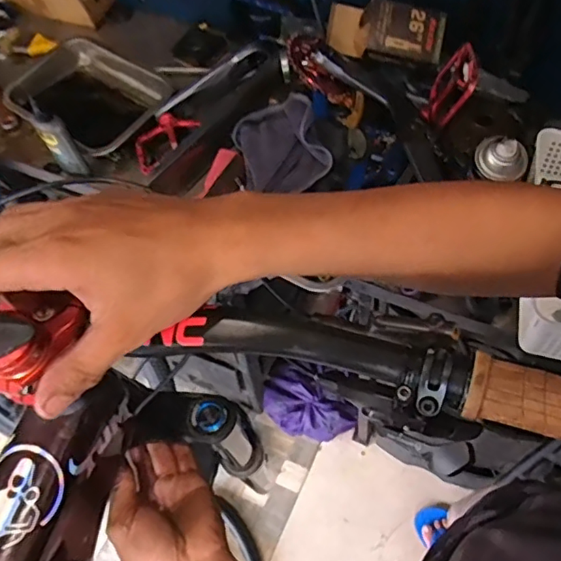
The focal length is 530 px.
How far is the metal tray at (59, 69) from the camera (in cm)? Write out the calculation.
Edge pixels: (2, 99), (173, 89)
Real span ≈ 28.5 cm
Apparent span = √((173 − 2)² + (99 − 89)²) = 171 px
Depth = focal length × real span ÷ apparent span = 530 × 28.5 ÷ 171 = 88.3 cm
